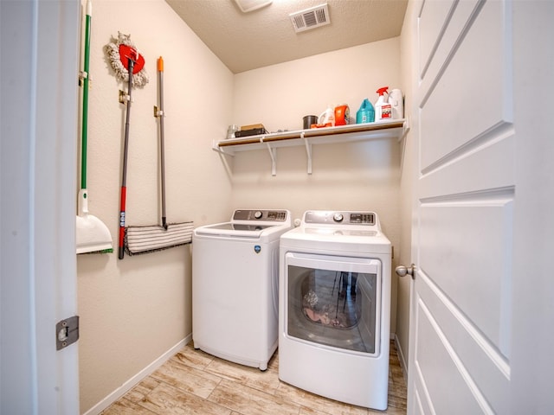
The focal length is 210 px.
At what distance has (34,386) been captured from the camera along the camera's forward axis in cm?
36

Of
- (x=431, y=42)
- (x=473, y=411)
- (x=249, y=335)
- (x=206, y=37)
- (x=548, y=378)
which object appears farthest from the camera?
(x=206, y=37)

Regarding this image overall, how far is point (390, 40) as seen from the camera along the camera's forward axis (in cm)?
189

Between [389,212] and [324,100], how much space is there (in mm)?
1276

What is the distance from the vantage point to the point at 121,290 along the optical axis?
1.29 meters

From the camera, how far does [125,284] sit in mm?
1308

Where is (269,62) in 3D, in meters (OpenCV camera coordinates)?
(-0.08, -1.59, 2.26)

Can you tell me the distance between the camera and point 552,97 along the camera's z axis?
303mm

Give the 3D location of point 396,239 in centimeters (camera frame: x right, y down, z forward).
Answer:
(109, 29, 187)

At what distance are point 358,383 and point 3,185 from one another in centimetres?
168

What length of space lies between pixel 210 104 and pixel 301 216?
4.81ft

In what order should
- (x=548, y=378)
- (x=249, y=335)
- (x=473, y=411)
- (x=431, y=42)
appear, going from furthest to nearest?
(x=249, y=335) > (x=431, y=42) > (x=473, y=411) > (x=548, y=378)

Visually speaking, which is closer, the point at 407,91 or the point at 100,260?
the point at 100,260

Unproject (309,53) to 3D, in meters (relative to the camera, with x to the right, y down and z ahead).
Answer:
(0.33, -1.57, 2.10)

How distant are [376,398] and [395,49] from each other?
106 inches

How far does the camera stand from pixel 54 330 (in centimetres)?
39

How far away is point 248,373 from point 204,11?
2791mm

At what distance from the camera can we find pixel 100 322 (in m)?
1.19

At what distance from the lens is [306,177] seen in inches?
84.3

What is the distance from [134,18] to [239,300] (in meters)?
2.05

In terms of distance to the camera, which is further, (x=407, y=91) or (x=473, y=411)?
(x=407, y=91)

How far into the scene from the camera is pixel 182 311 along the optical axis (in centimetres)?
174

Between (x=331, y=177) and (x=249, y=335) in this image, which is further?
(x=331, y=177)
